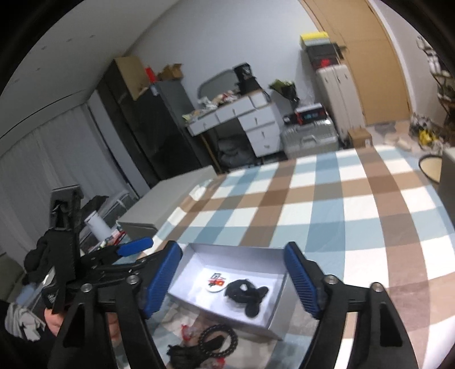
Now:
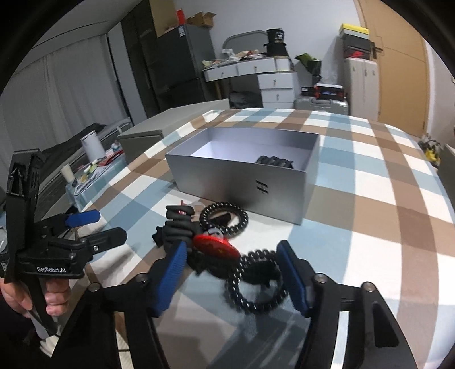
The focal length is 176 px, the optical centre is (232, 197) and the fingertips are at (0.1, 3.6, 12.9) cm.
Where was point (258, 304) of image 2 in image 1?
out of view
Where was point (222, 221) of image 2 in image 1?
[216, 342]
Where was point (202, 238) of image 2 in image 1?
out of view
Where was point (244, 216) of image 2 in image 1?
[233, 339]
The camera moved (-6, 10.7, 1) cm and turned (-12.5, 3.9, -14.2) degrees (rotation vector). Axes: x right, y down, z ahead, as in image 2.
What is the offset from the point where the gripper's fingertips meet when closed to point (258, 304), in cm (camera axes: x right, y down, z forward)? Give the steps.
Same point in image 1: out of view, so can't triangulate
Depth ~ 11.0 cm
Right of the camera ~ 1.9 cm
Down from the camera ~ 7.8 cm
From the fingertips = (right, down, depth) - fingertips = (1.9, 7.8, 11.0) - (0.1, 3.6, 12.9) = (1.8, 4.2, -1.9) cm
Between the fingers? no
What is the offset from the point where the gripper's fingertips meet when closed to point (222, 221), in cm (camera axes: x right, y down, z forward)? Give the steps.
Same point in image 1: (216, 342)
Lens distortion: too large to triangulate
Depth ~ 18.4 cm
Right of the camera = (x - centre x) * depth / focal length = (222 - 232) * 18.4 / 176 = -1.0 cm
Down from the camera = (y - centre y) * depth / focal length = (221 - 197) * 18.4 / 176 = 2.5 cm
From the fingertips = (right, down, depth) - fingertips = (-1.0, 2.5, 18.4) - (0.1, 3.6, 12.9) = (-1.1, -1.1, 5.5) cm
Between the fingers? no
